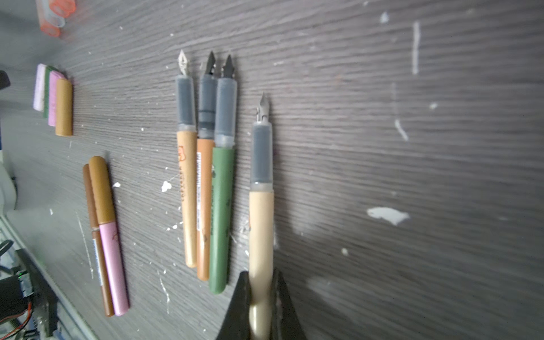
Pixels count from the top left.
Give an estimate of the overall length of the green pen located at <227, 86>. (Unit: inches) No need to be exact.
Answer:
~5 in
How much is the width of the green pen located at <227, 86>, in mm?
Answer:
~11 mm
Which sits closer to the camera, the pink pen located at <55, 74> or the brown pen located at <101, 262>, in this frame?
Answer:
The brown pen
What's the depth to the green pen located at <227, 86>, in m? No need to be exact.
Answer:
~0.10 m
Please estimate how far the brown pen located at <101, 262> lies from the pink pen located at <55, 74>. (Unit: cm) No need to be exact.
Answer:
~20 cm
